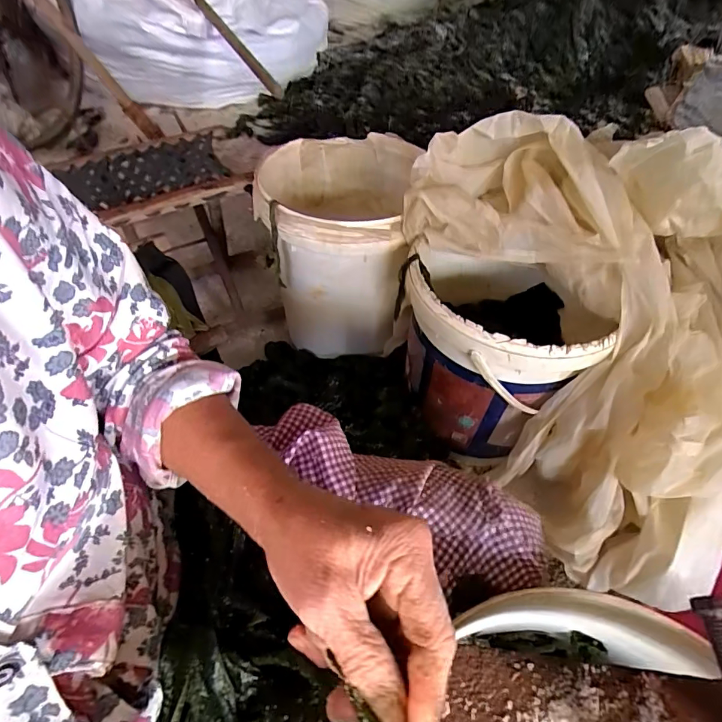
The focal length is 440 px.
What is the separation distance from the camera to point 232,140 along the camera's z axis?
1380 millimetres

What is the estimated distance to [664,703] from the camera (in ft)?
0.84

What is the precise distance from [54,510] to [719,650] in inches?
12.79

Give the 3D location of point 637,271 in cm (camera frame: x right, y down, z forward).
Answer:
(33.1, -10.7, 53.0)

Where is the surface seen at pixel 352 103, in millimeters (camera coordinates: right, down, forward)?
(-25, -785, 1352)

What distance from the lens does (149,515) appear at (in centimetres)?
30.7

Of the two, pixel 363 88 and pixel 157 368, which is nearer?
pixel 157 368

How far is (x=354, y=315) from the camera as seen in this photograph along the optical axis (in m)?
0.80

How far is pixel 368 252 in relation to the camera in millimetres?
654

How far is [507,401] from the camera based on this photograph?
590 mm

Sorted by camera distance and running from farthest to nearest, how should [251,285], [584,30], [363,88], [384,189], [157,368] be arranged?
1. [584,30]
2. [363,88]
3. [251,285]
4. [384,189]
5. [157,368]

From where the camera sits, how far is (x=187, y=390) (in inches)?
10.30

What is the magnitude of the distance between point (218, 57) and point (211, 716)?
1479 millimetres

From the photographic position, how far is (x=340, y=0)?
1647mm

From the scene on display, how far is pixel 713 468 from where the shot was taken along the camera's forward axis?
468 mm

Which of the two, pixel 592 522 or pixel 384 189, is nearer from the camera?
pixel 592 522

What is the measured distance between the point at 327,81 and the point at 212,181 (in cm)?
93.3

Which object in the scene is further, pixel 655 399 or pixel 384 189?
pixel 384 189

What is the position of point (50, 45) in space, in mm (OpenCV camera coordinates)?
(-939, -954, 1344)

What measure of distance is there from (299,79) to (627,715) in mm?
1690

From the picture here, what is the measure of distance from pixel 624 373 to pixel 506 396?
0.455ft

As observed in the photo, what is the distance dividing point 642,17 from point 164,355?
274.7cm

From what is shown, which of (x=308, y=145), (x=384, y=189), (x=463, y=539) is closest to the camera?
(x=463, y=539)
